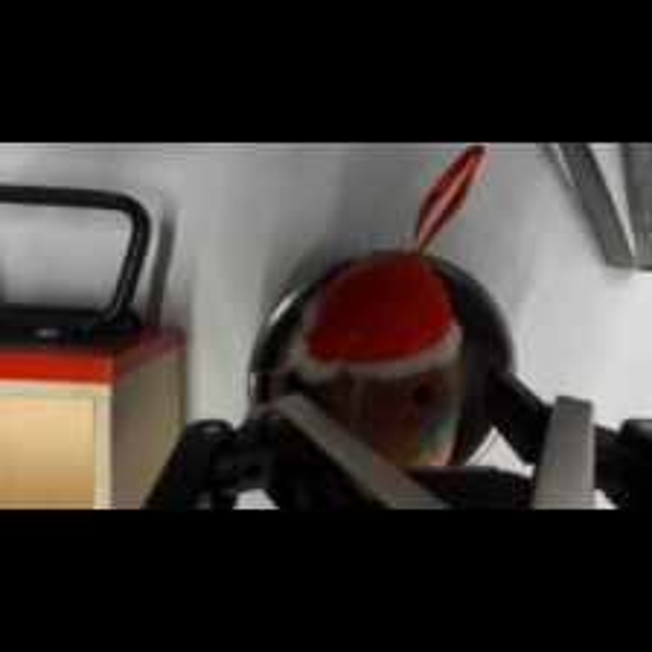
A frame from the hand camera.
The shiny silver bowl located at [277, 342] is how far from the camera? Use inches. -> 6.4 inches.
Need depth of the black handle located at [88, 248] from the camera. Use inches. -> 7.3 inches.
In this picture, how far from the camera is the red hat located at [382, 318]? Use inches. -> 5.2 inches.
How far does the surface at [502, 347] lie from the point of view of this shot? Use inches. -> 6.9 inches.
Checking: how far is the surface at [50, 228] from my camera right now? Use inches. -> 7.2 inches.
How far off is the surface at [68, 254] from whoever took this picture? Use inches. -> 7.3 inches.
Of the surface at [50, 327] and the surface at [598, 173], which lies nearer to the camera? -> The surface at [50, 327].
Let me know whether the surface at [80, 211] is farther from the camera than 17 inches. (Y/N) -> N.
